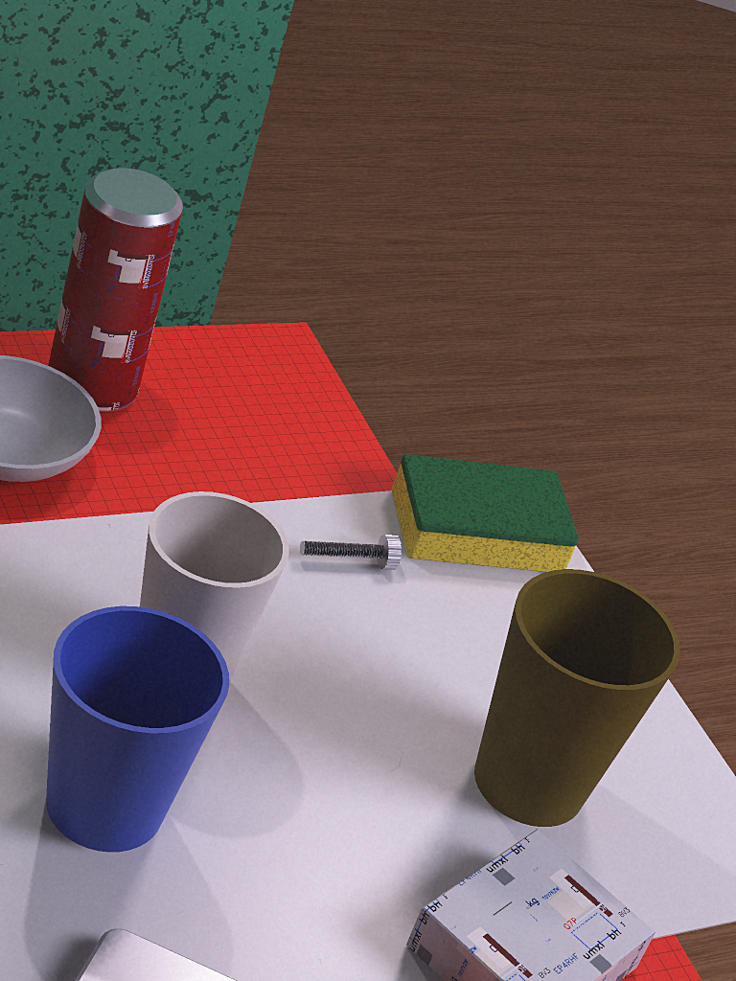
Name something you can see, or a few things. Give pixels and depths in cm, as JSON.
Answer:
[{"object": "cup", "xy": [215, 554], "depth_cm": 105.1}]

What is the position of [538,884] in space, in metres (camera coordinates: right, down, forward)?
(0.078, 0.180, 0.985)

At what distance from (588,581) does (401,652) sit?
0.129 metres

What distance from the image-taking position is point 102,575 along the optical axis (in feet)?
3.646

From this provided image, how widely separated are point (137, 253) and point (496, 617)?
274 millimetres

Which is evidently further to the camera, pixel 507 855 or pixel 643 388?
pixel 643 388

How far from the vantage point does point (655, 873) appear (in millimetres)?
1049

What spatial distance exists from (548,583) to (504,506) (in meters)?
0.171

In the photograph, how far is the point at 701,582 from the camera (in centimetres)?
240.1

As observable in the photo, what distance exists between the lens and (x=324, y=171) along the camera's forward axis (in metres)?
2.885

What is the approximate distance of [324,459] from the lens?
4.059 feet

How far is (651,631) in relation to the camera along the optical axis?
1.034m

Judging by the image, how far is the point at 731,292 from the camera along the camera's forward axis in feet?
9.566

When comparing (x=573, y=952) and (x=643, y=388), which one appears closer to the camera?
(x=573, y=952)

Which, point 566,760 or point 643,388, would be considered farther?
point 643,388

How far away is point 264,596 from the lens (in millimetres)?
1006

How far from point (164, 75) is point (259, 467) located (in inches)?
11.46

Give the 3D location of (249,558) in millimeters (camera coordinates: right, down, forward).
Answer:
(-57, 33, 1044)
